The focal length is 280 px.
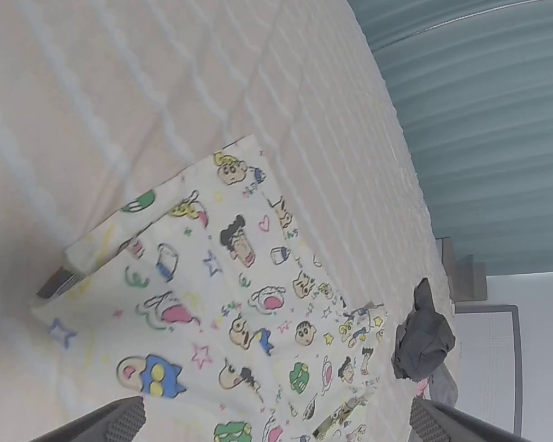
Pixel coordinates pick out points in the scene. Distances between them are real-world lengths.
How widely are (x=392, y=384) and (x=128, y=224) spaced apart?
775 mm

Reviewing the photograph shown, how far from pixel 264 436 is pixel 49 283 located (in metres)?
0.287

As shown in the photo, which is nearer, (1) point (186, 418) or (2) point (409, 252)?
(1) point (186, 418)

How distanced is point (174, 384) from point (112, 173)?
0.193 meters

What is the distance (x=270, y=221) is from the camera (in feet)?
1.236

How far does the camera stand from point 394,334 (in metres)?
0.720

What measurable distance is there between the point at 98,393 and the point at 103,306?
80 mm

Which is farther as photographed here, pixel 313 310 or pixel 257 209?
pixel 313 310

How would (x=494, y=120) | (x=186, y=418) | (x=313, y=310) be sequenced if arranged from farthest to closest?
(x=494, y=120) > (x=313, y=310) > (x=186, y=418)

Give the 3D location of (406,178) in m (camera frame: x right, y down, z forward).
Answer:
(0.532, -0.183, 1.113)

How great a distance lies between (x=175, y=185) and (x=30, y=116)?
0.146 m

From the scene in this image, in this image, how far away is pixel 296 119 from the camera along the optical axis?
0.503 m

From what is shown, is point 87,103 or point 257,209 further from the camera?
point 257,209

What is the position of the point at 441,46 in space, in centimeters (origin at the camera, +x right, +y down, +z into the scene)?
(75.4, -83.8, 111.8)

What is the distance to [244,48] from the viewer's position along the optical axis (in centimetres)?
42.6

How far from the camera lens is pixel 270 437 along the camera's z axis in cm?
28.8

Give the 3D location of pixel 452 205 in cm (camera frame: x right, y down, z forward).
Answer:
(109.3, -12.2, 160.9)

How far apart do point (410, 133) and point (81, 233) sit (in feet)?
5.268

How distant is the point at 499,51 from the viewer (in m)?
0.998

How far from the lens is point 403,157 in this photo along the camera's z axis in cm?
113.9

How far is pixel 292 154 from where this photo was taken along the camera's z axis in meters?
0.471

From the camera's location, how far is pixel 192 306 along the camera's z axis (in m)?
0.248

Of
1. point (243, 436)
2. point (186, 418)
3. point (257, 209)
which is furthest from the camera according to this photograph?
point (257, 209)
